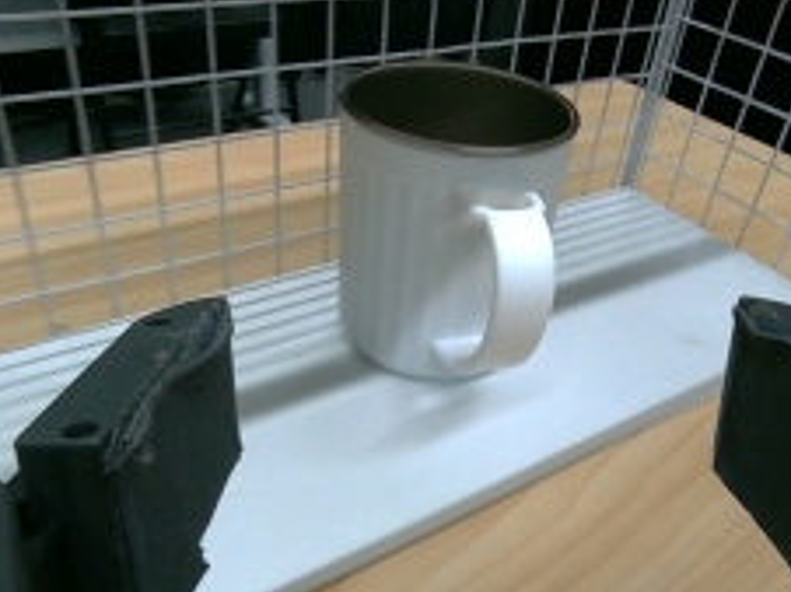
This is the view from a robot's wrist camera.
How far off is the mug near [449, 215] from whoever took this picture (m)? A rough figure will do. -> roughly 0.26 meters
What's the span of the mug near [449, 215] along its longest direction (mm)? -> roughly 127 millimeters
